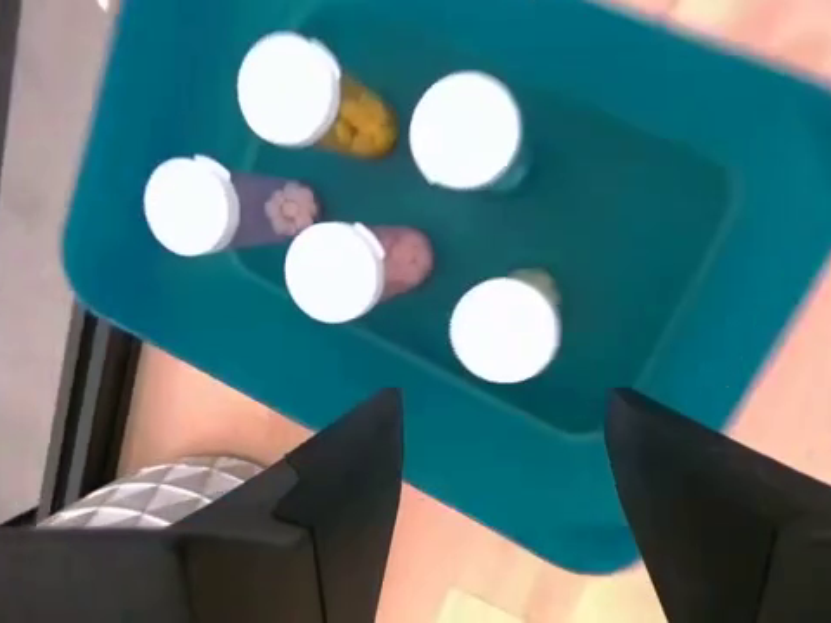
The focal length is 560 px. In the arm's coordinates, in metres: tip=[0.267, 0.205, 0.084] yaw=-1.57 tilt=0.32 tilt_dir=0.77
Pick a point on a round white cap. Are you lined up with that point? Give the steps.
Round white cap: pixel (504, 331)
Spot straight below the gripper: (525, 381)
Error right in the image: about -0.005 m
Error up in the image: about 0.012 m
Image right, in the arm's axes = (cos(yaw), sin(yaw)) = (cos(-1.57), sin(-1.57)) = (0.001, -1.000)
Image up, in the arm's axes = (-sin(yaw), cos(yaw)) = (1.000, 0.001)
Move = error right * image right + error up * image up = -0.005 * (0.001, -1.000) + 0.012 * (1.000, 0.001) = (0.012, 0.005) m
Target = tip + move = (0.267, 0.205) + (0.012, 0.005) = (0.279, 0.210) m
Length of the move = sqrt(0.012^2 + 0.005^2) = 0.013 m
Lined up (within 0.02 m)? 0.013 < 0.02, so yes
